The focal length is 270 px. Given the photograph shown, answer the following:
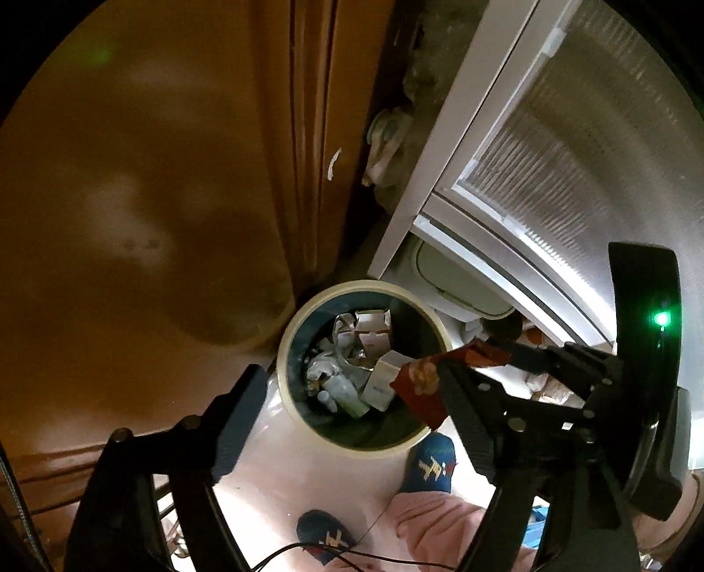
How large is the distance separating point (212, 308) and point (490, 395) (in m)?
0.15

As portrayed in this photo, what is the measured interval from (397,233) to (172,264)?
21.5 cm

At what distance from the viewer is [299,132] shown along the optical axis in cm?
11.9

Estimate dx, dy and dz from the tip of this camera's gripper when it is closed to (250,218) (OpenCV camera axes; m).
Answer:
(-0.053, -0.076, 0.005)

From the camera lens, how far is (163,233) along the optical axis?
8.2 cm

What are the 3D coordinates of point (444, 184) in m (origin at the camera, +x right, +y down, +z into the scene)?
(0.071, -0.084, 0.186)

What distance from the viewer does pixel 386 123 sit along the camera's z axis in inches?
7.37

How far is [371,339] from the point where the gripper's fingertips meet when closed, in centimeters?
33.2

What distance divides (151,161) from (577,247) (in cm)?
26.4

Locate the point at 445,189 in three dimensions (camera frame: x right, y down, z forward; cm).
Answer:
(7.3, -8.2, 19.0)

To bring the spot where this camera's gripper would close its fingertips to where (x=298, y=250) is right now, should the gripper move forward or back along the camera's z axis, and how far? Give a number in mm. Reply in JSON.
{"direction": "forward", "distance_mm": 108}

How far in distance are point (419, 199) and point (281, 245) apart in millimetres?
117

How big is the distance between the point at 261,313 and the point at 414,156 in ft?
0.64

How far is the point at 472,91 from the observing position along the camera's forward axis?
110 millimetres

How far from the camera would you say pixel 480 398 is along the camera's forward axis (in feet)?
0.25

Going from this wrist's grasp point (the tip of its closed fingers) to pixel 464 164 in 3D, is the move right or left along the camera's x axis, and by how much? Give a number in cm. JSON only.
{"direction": "right", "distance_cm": 8.1}

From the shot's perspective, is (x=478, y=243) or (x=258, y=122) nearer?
(x=258, y=122)

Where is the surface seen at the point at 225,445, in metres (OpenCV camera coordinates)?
(-0.038, 0.046, 0.067)

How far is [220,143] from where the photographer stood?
7.9 centimetres

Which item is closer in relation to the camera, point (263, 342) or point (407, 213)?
point (407, 213)

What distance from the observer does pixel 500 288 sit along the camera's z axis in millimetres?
221

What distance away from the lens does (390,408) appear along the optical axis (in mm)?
469

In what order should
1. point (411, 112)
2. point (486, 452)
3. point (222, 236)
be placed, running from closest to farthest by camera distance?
1. point (486, 452)
2. point (222, 236)
3. point (411, 112)

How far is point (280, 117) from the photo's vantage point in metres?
0.10

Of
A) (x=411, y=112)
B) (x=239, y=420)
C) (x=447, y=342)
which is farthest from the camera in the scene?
(x=447, y=342)

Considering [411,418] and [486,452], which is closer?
[486,452]

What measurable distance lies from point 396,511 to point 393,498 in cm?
3.9
